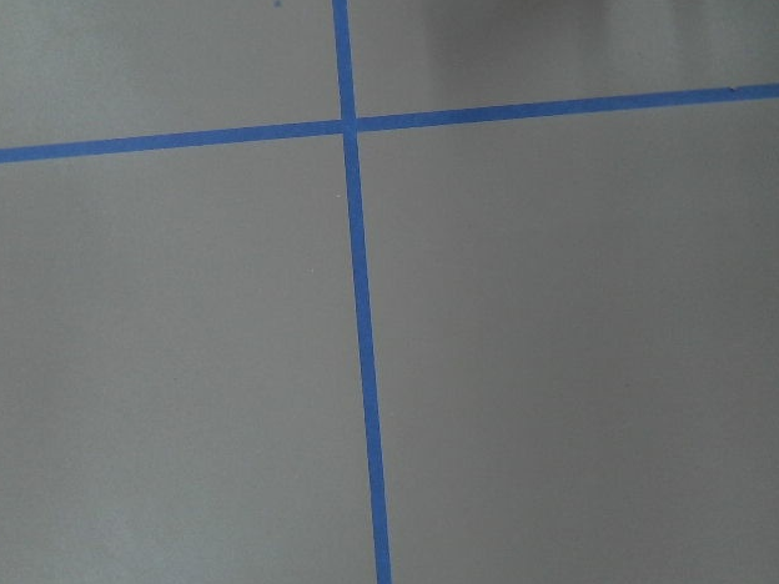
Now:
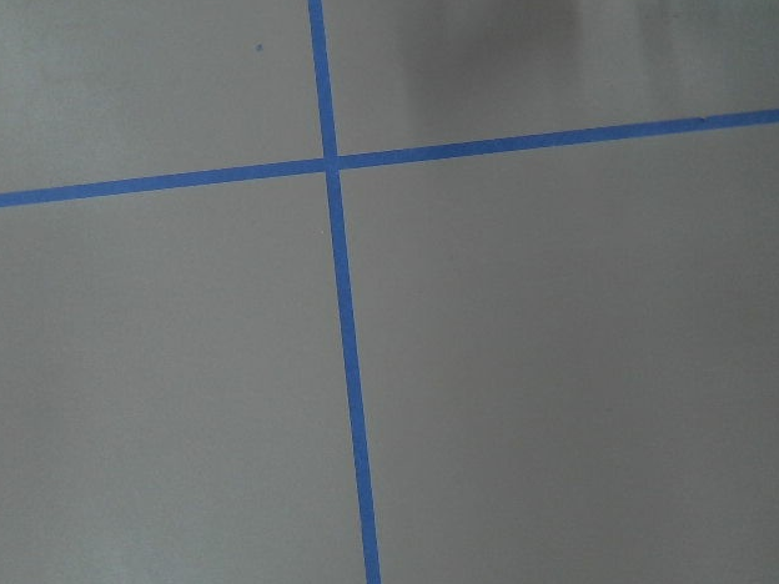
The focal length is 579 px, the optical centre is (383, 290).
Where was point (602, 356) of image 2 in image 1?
[621, 330]
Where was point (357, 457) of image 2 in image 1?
[368, 426]
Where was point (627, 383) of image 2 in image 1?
[645, 358]
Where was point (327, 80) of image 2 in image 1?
[347, 39]
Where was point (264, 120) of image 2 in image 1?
[280, 79]
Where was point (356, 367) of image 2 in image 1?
[369, 335]
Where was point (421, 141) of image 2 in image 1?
[442, 105]
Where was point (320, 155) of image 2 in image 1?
[337, 116]
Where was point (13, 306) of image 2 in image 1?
[19, 264]
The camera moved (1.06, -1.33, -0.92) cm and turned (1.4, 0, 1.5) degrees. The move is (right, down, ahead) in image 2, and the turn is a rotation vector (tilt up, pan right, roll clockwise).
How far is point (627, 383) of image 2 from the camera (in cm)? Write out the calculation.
In image 1: (645, 358)
Lens distortion: small
With the camera's turn undone = (645, 358) rotated by (-1.4, 0, -1.5) degrees = (648, 365)
Shift in x = 648 - 627 = 21 px
Pixels from centre = 648 - 383 = 265 px
Depth = (focal length * move right - pixels from centre * move ahead) / shift = (579 * 1.06 - 265 * (-0.92)) / 21 = (613.74 - (-243.8)) / 21 = 857.54 / 21 = 40.8 cm
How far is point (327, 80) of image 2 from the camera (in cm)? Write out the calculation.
In image 1: (347, 39)
Lens distortion: small
With the camera's turn undone = (347, 39) rotated by (-1.4, 0, -1.5) degrees = (341, 57)
Shift in y = 57 - 80 = -23 px
Pixels from centre = 57 - 290 = -233 px
Depth = (focal length * move down - pixels from centre * move ahead) / shift = (579 * (-1.33) - (-233) * (-0.92)) / (-23) = (-770.07 - 214.36) / (-23) = -984.43 / (-23) = 42.8 cm
